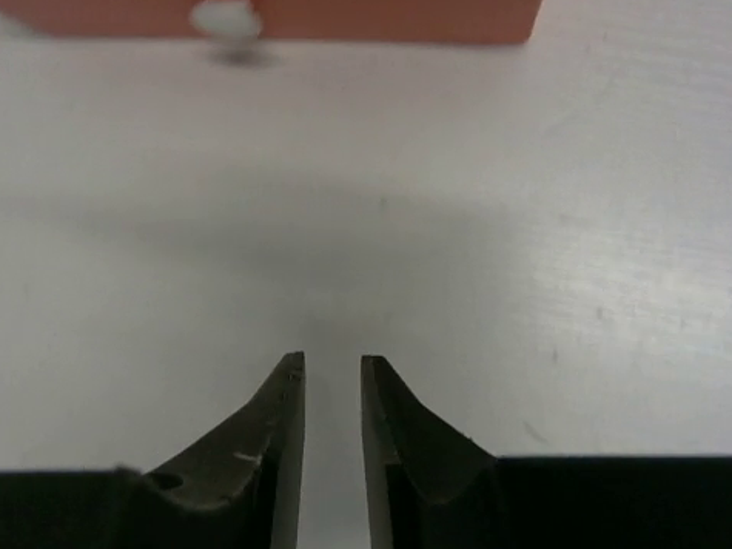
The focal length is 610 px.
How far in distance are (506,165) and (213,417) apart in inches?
5.33

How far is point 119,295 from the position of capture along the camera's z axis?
0.740ft

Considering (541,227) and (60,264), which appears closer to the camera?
(541,227)

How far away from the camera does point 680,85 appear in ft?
0.629

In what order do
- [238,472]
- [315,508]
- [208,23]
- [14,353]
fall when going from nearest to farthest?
1. [238,472]
2. [208,23]
3. [315,508]
4. [14,353]

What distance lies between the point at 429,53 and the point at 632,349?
0.117 m

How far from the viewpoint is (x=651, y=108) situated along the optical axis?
0.634 ft

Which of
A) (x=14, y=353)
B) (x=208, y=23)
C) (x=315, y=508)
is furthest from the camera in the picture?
(x=14, y=353)

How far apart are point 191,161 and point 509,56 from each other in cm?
11.7

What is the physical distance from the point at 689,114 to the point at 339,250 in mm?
119

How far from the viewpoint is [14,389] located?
0.767 ft

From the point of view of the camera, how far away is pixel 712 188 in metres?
0.190

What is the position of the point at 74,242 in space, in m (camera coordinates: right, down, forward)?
(-0.113, -0.012, 0.229)

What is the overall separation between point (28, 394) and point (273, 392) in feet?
0.547

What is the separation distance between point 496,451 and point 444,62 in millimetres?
130

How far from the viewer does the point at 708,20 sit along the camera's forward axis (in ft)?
0.626

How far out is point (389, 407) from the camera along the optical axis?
0.105 m

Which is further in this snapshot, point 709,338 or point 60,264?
point 60,264

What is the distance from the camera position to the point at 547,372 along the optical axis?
0.198 meters

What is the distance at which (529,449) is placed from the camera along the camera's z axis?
0.654 ft

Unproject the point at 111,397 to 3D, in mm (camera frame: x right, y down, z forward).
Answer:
(-97, 47, 226)

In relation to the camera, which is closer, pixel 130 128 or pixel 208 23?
pixel 208 23

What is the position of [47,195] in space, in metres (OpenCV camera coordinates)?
(-0.125, -0.031, 0.231)
